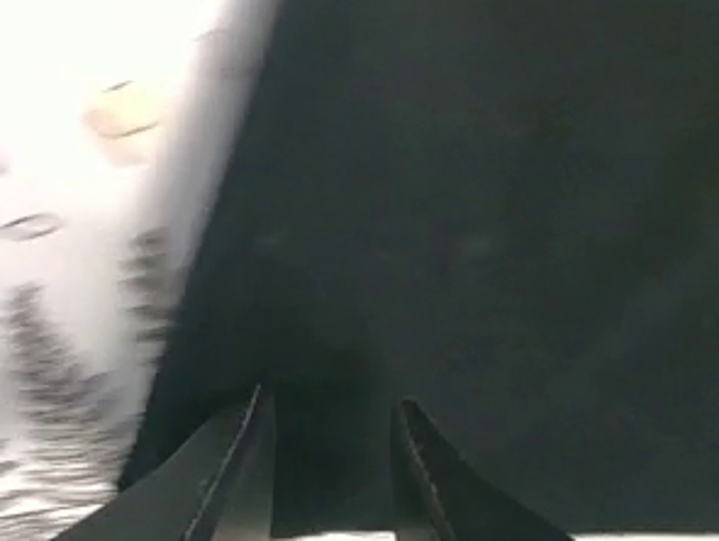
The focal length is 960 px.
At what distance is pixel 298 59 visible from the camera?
0.440 ft

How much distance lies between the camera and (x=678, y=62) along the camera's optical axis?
15.6 centimetres

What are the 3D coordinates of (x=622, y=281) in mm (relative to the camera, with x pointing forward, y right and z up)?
(174, 48, -2)

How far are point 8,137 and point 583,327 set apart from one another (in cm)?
10.5

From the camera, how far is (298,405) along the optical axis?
6.33 inches

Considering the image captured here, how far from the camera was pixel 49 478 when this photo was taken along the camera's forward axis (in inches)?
6.00

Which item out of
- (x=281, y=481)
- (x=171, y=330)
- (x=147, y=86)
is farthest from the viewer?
(x=281, y=481)

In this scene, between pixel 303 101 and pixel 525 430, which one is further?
pixel 525 430

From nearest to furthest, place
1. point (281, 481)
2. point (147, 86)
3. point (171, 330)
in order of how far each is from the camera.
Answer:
point (147, 86), point (171, 330), point (281, 481)

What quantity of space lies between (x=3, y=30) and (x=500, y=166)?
7.7 centimetres

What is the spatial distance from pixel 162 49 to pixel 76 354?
4.8 cm

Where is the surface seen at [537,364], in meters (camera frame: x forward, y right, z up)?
(0.177, 0.033, -0.017)

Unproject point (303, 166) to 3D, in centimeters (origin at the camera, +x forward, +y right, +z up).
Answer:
(14.2, -0.8, 1.5)

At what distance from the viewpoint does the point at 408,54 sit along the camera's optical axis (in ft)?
0.457

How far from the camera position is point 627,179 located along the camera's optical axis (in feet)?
0.537

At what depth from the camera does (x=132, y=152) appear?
0.431 ft

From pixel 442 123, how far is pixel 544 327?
47 millimetres

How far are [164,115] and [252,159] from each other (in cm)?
1.5

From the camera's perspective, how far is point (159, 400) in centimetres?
15.3

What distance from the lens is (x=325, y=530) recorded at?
0.182m

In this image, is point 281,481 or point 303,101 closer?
point 303,101

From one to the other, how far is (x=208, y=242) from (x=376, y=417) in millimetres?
47

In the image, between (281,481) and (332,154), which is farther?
(281,481)
